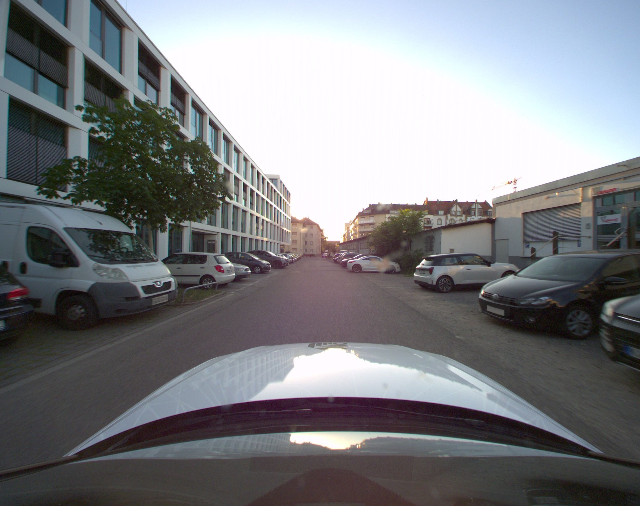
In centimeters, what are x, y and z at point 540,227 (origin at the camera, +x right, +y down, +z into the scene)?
(1170, -129, 1299)

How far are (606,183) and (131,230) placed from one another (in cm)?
1753

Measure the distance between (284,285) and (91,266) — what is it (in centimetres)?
698

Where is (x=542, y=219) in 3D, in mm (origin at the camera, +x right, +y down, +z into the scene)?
(11768, -1728, 12919)

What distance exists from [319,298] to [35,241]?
263 inches

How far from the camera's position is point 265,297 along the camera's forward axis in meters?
8.22

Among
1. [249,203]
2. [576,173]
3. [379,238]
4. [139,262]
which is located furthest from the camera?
[249,203]

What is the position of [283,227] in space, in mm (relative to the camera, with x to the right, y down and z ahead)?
(-9427, -5595, 55487)

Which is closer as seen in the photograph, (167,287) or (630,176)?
(167,287)

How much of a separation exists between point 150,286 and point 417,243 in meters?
18.0

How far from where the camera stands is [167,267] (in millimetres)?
6236

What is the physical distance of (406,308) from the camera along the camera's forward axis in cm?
636

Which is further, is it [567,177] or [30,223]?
[567,177]

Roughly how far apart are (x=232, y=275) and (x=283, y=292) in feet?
9.15

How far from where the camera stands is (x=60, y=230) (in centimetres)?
475

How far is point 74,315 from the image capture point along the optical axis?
15.3ft

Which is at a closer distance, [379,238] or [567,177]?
[567,177]

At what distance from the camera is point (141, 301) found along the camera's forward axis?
5.07 metres

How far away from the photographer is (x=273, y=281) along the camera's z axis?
12.7 meters

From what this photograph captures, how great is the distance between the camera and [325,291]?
9.51 meters

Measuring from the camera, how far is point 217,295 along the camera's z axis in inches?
324

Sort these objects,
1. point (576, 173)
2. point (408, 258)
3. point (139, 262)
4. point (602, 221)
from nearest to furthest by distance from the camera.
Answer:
point (139, 262), point (602, 221), point (576, 173), point (408, 258)

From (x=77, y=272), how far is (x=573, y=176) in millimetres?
18256
